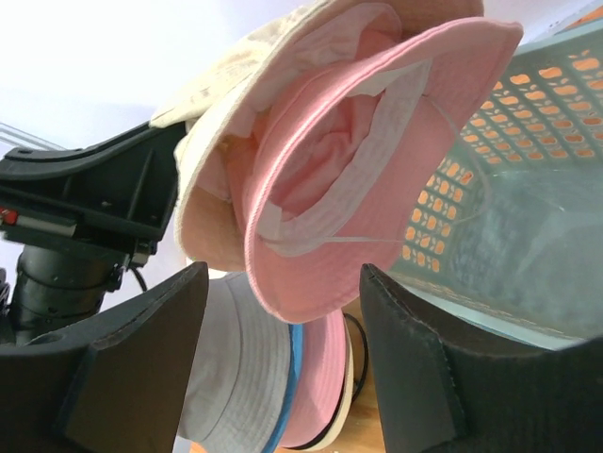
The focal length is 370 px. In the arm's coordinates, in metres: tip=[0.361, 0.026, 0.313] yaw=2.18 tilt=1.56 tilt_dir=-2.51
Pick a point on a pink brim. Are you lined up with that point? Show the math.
Pink brim: at (325, 343)
Going straight down, the gripper lands at: (597, 392)
Error right in the image ≈ -0.192 m
Error up in the image ≈ 0.072 m
Image right, in the arm's axes = (cos(yaw), sin(yaw)) = (cos(2.18), sin(2.18)) = (-0.572, 0.820)
Image up, in the arm's axes = (-sin(yaw), cos(yaw)) = (-0.820, -0.572)
Move = error right × image right + error up × image up = -0.192 × (-0.572, 0.820) + 0.072 × (-0.820, -0.572) = (0.051, -0.199) m
New position = tip + move = (0.361, 0.026) + (0.051, -0.199) = (0.412, -0.173) m
Length of the move = √(0.051² + (-0.199)²) = 0.205 m
Lined up (within 0.02 m)? 0.205 ≥ 0.02, so no
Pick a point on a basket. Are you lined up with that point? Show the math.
Basket: at (503, 244)
Going straight down, the gripper lands at: (597, 392)
Error right in the image ≈ -0.017 m
Error up in the image ≈ 0.151 m
Image right, in the arm's axes = (cos(yaw), sin(yaw)) = (cos(2.18), sin(2.18)) = (-0.572, 0.820)
Image up, in the arm's axes = (-sin(yaw), cos(yaw)) = (-0.820, -0.572)
Move = error right × image right + error up × image up = -0.017 × (-0.572, 0.820) + 0.151 × (-0.820, -0.572) = (-0.114, -0.100) m
New position = tip + move = (0.361, 0.026) + (-0.114, -0.100) = (0.247, -0.074) m
Length of the move = √((-0.114)² + (-0.100)²) = 0.152 m
Lined up (within 0.02 m)? 0.152 ≥ 0.02, so no
